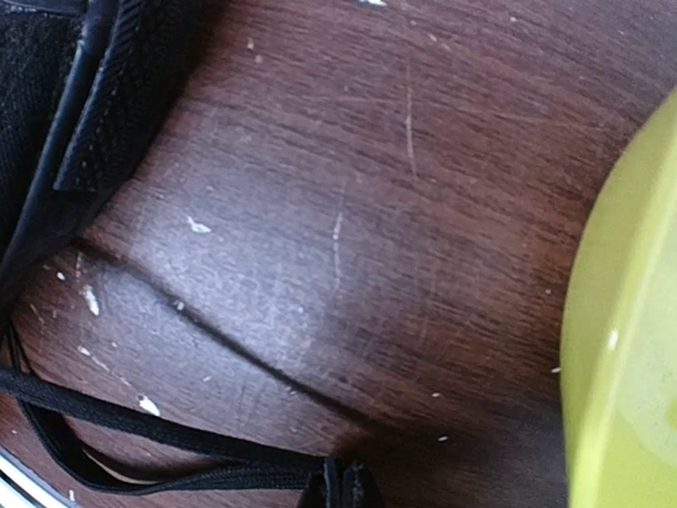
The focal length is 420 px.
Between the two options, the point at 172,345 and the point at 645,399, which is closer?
the point at 645,399

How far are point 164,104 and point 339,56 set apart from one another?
0.042m

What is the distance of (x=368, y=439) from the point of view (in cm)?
9.4

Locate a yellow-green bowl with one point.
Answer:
[652, 328]

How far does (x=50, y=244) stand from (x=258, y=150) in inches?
2.18

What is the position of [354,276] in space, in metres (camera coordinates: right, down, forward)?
(0.003, 0.005, 0.089)

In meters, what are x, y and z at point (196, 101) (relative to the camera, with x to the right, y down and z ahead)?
(-0.033, -0.035, 0.090)

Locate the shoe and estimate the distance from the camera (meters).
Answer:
[6, 142], 0.057 meters

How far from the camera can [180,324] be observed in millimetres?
98

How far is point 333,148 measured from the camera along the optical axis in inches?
3.40

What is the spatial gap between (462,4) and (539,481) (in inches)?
4.54

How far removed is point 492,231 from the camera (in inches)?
3.28

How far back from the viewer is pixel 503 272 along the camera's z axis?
3.31 inches

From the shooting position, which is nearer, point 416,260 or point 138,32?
point 138,32

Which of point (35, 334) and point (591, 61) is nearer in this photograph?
point (591, 61)

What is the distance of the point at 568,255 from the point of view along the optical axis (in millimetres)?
81

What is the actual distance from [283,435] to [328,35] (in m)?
0.094

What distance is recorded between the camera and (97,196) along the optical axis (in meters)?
0.084

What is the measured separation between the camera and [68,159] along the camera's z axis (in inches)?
2.59
